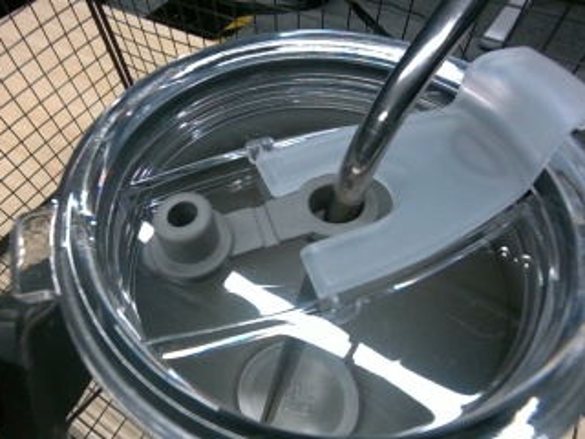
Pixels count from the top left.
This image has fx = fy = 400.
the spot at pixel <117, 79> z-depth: 14.6 in
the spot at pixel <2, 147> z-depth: 12.7 in
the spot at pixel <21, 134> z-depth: 13.1 in
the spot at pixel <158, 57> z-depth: 15.2 in
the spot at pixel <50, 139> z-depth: 12.8 in
